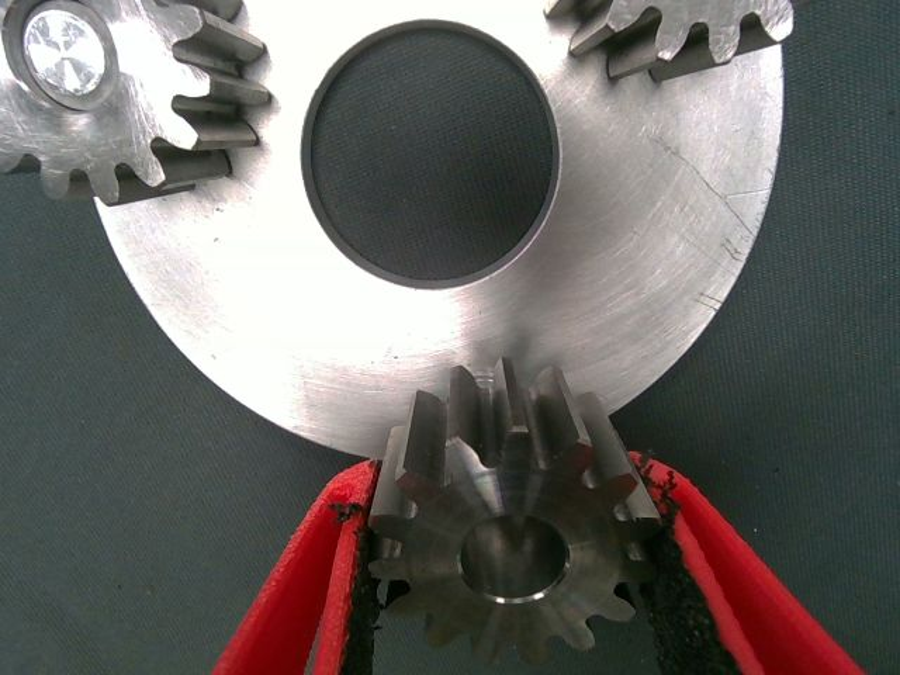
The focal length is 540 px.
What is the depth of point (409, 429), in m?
0.083
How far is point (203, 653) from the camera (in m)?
0.157
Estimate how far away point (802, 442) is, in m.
0.135
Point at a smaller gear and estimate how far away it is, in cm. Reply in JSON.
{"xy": [513, 512], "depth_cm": 7.5}
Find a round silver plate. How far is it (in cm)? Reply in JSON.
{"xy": [326, 345], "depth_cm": 11.9}
